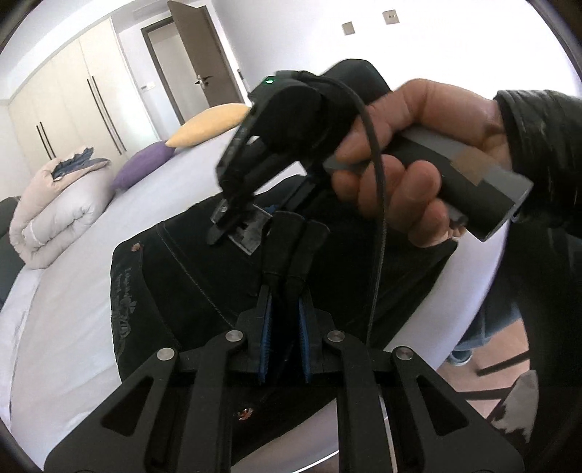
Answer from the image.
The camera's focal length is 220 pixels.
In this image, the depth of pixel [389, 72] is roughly 1081 mm.
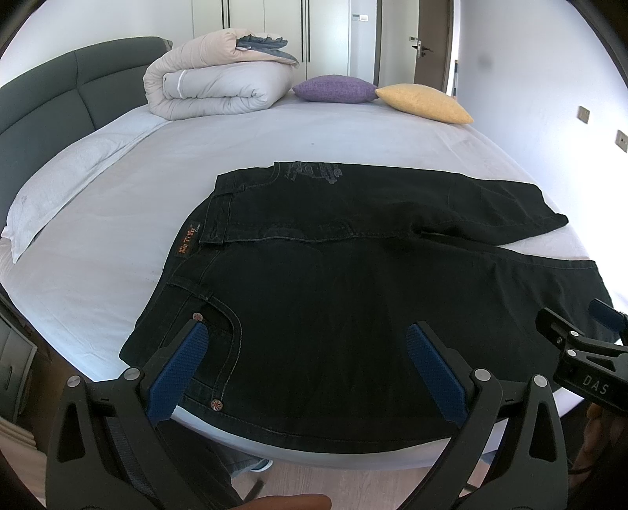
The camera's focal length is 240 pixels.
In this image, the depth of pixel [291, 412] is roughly 142 mm.
